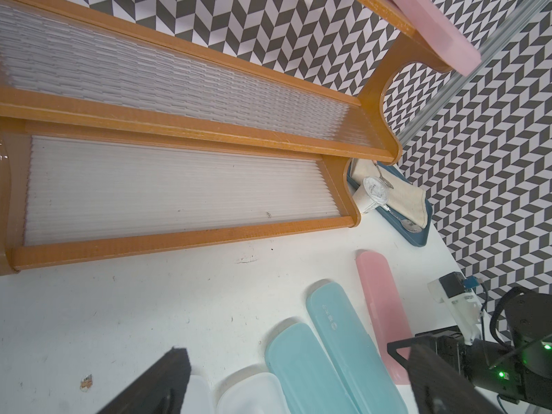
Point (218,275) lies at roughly 325 millimeters from the camera.
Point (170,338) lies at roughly 264 millimeters from the camera.
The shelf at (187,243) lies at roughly 303 millimeters from the camera.
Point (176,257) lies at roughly 314 millimeters from the camera.
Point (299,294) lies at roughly 363 millimeters from the camera.
